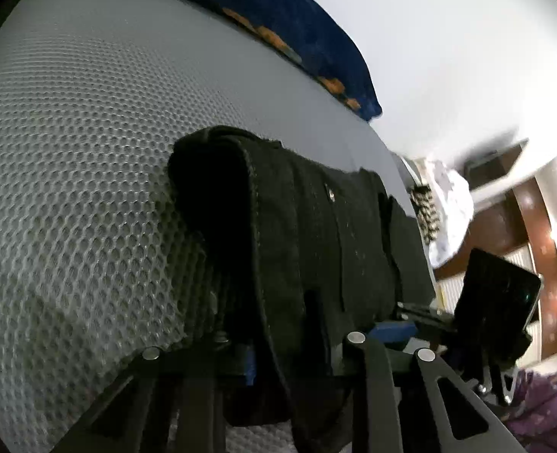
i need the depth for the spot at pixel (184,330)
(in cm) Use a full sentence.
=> The depth of the spot at pixel (184,330) is 9.2 cm.
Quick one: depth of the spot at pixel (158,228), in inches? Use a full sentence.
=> The distance between the lens and the spot at pixel (158,228) is 4.0 in.
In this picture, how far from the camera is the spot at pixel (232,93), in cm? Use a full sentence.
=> From where the picture was taken, the spot at pixel (232,93) is about 18.4 cm away.
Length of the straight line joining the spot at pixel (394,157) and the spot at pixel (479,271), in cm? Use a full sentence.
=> A straight line from the spot at pixel (394,157) to the spot at pixel (479,271) would be 92.7 cm long.
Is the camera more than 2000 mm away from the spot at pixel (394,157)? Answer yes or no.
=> no
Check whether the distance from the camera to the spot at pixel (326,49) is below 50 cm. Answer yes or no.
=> yes
